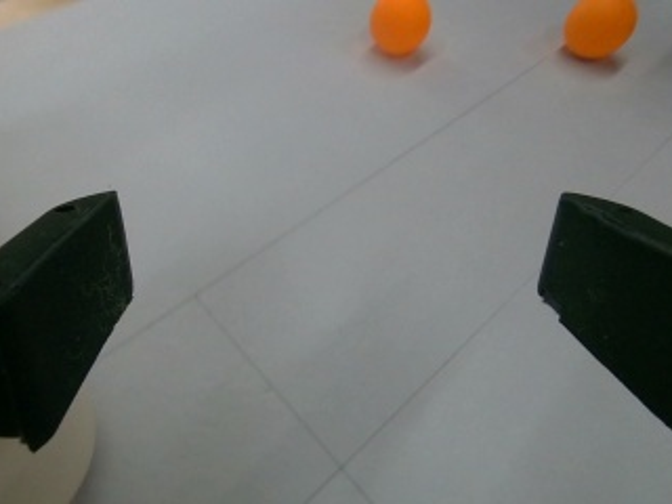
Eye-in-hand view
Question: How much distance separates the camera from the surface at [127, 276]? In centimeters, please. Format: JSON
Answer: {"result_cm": 9.0}

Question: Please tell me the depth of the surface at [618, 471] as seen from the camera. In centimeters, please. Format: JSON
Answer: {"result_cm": 16.2}

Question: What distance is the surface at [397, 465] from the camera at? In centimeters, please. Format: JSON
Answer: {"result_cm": 15.8}

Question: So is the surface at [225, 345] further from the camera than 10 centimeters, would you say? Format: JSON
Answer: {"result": true}

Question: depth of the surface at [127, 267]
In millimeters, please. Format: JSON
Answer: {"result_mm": 90}

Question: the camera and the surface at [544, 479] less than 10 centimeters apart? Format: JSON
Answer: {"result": false}

